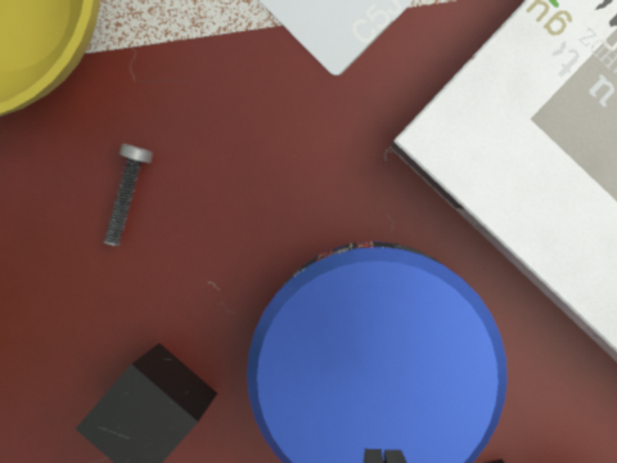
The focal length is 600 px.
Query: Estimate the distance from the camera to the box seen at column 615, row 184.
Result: 0.192m.
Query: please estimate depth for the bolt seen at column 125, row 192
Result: 0.221m.
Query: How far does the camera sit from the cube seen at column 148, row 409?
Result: 0.202m.
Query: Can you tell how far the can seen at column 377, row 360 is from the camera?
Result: 0.191m.
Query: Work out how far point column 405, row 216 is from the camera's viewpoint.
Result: 0.222m.
